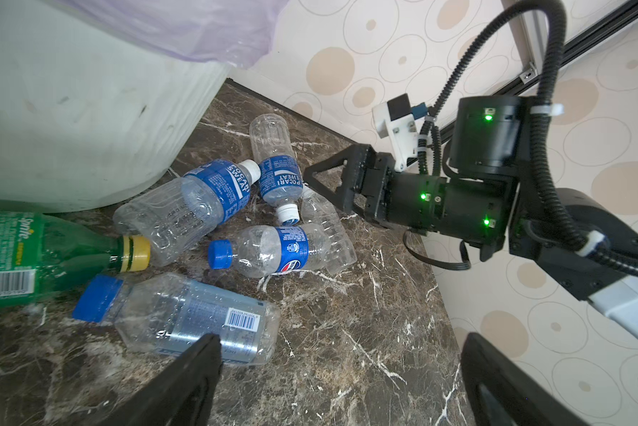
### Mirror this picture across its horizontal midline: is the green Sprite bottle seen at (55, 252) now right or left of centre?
Left.

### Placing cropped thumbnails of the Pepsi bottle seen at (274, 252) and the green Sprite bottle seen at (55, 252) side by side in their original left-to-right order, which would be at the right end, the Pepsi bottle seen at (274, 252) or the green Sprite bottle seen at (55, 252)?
The Pepsi bottle.

